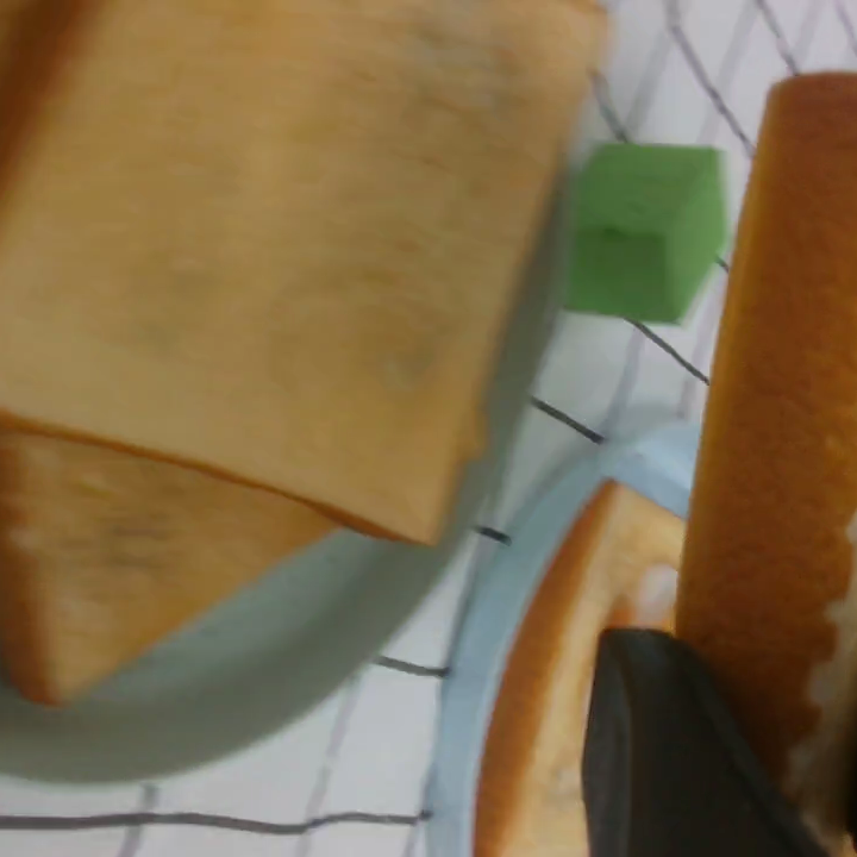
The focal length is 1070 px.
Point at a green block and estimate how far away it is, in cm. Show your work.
Position in the image: (652, 227)
Endpoints: (643, 320), (654, 146)
Apparent span = √((654 − 643)² + (320 − 146)²) = 174 px
Real span ≈ 4.8 cm
Depth = focal length × real span ÷ apparent span = 1070 × 4.8 ÷ 174 = 29.5 cm
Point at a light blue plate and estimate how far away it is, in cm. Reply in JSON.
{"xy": [648, 462], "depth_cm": 34.3}
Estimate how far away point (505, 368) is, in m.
0.25
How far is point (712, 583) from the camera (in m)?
0.11
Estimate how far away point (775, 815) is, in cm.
7.8
